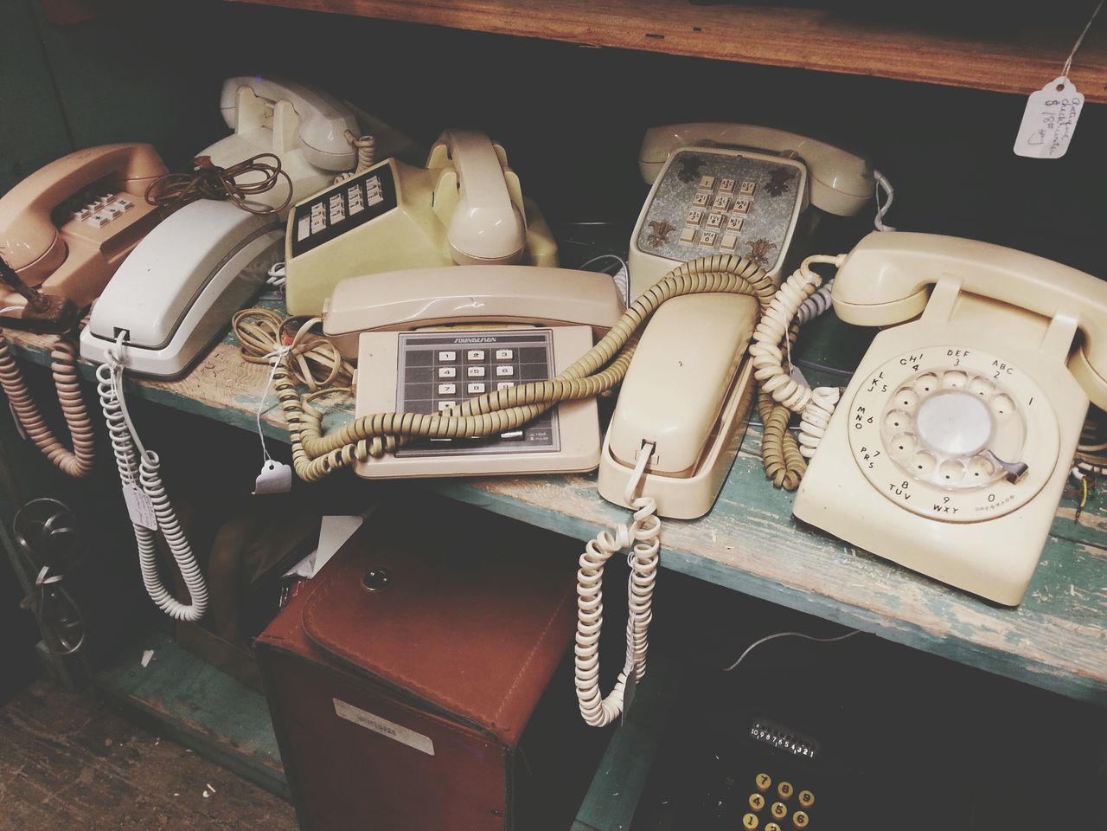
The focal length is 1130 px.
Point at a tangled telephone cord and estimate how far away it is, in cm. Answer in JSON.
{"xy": [518, 396], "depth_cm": 76.1}
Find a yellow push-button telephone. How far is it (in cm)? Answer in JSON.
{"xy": [415, 221], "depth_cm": 90.6}
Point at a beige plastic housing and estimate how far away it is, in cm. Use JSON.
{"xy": [959, 343], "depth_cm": 74.0}
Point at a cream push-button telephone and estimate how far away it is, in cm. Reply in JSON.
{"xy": [474, 359], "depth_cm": 81.2}
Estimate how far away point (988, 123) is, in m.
0.951
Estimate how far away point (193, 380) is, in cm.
88.8
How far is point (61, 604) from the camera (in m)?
1.231
